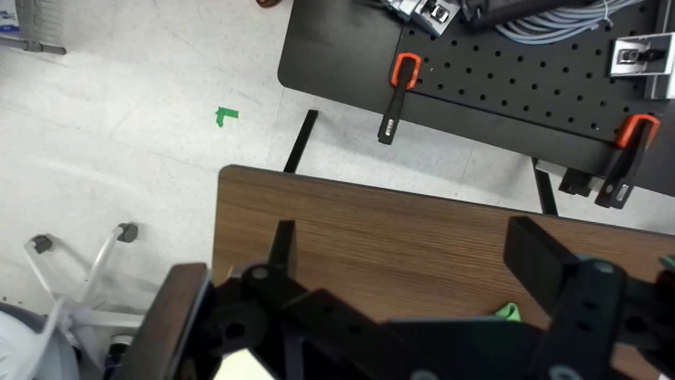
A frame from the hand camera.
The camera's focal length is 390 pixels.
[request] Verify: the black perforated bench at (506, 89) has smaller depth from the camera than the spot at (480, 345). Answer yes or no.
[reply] no
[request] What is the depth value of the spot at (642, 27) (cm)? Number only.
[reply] 43.0
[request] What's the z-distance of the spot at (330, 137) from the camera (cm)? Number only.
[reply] 133.6
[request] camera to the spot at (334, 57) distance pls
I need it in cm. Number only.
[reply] 50.8
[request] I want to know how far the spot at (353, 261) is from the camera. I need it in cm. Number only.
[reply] 58.1
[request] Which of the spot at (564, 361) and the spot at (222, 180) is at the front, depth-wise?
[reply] spot at (564, 361)
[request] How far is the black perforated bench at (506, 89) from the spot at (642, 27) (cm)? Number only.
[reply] 15.0
